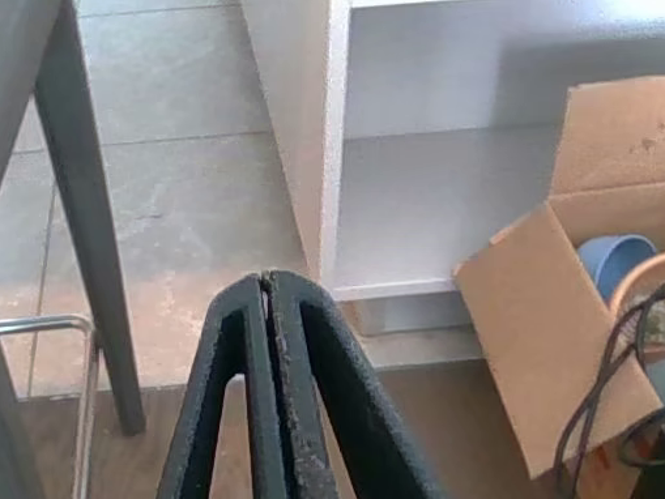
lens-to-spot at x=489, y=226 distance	1065 mm
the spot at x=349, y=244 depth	1032 mm
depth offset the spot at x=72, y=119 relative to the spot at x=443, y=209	-385 mm
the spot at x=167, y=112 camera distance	1516 mm
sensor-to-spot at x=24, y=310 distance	1086 mm
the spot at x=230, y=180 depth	1344 mm
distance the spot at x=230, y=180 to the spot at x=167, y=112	258 mm
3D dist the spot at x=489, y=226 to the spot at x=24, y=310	611 mm
